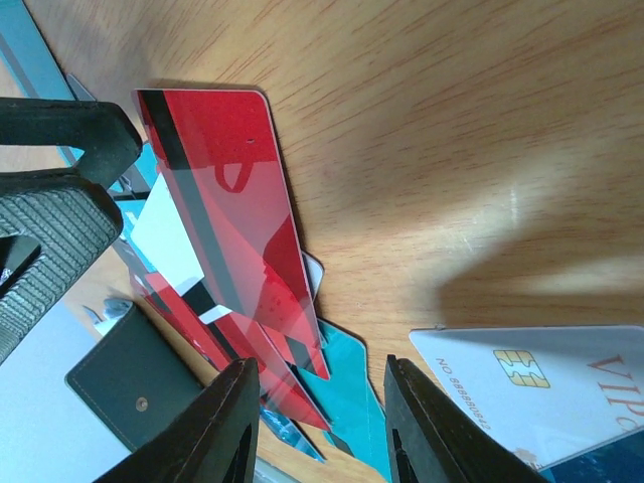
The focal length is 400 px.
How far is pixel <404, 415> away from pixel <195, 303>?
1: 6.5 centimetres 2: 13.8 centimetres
2: 13.8 centimetres

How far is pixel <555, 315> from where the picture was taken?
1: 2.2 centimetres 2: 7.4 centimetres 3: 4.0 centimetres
2: 7.4 centimetres

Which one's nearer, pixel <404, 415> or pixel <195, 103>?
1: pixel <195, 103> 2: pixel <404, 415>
2: pixel <404, 415>

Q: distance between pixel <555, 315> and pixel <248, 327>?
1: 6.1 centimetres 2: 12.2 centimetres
2: 12.2 centimetres

